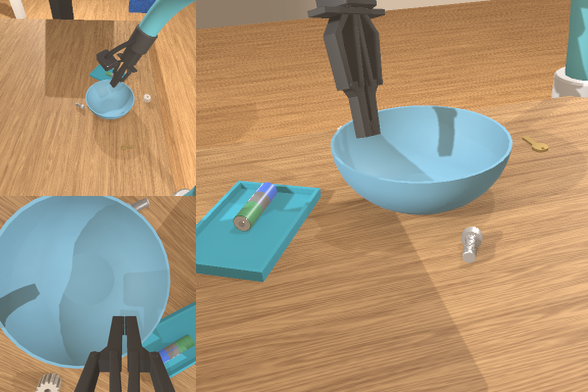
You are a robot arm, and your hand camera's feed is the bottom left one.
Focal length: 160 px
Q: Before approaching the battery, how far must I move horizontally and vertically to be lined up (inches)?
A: Right: 3.1 inches / down: 3.4 inches
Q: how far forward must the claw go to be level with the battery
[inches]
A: 1.8 inches
